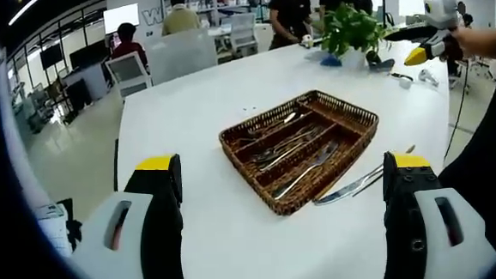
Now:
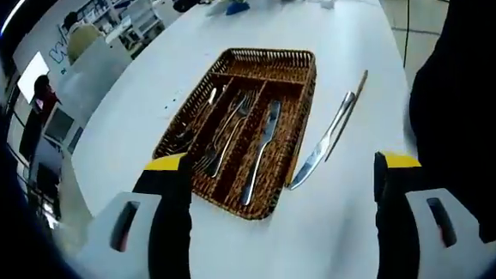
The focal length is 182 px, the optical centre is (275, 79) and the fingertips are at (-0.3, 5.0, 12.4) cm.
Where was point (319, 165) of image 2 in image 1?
[347, 197]
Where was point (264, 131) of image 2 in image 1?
[318, 157]
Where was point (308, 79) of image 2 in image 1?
[367, 134]
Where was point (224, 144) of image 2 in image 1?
[282, 153]
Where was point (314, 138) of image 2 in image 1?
[352, 178]
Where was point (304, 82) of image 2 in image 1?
[363, 134]
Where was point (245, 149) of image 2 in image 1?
[297, 163]
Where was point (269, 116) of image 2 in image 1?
[326, 149]
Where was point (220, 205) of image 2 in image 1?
[256, 190]
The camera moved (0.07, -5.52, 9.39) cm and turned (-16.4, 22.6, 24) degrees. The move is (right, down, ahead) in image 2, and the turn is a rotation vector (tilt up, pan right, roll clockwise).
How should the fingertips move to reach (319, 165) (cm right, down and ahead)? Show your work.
Same point in image 1: (347, 197)
Lens distortion: too large to triangulate
Estimated depth ~ 26.8 cm
Right of the camera ~ 7.2 cm
Down from the camera ~ 14.1 cm
From the fingertips = (right, down, depth) - fingertips = (7.2, 14.1, 26.8) - (-0.3, 5.0, 12.4) = (7.5, 9.1, 14.4) cm
Between the fingers? no
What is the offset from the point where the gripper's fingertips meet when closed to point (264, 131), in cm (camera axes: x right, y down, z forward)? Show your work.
Same point in image 1: (318, 157)
Lens distortion: too large to triangulate
Estimated depth ~ 33.2 cm
Right of the camera ~ -2.1 cm
Down from the camera ~ 9.9 cm
From the fingertips = (right, down, depth) - fingertips = (-2.1, 9.9, 33.2) - (-0.3, 5.0, 12.4) = (-1.8, 4.9, 20.8) cm
Between the fingers? no
